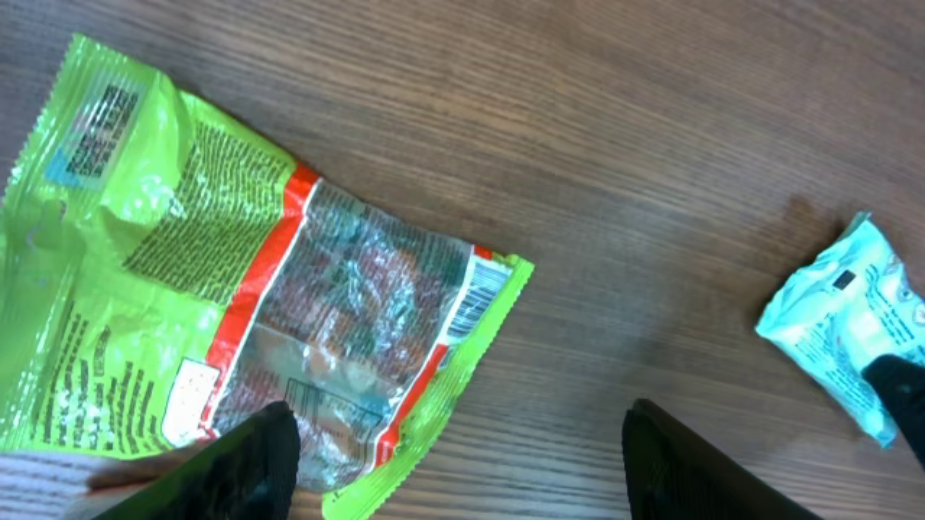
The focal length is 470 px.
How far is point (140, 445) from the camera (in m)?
0.165
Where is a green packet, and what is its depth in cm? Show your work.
Pixel: (220, 291)
Edge pixels: (148, 454), (298, 163)
Apparent size = sqrt((298 - 148)**2 + (454 - 163)**2) = 327 px
Actual size ~ 11.8 cm
Depth = focal length * actual size / apparent size = 470 * 11.8 / 327 = 17.0 cm
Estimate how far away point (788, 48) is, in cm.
22.2
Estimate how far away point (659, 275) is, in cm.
23.5
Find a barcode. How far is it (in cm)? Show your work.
Pixel: (489, 273)
Edge pixels: (464, 339), (493, 262)
Apparent size = sqrt((493 - 464)**2 + (339 - 262)**2) = 82 px
Actual size ~ 3.4 cm
Depth = focal length * actual size / apparent size = 470 * 3.4 / 82 = 19.5 cm
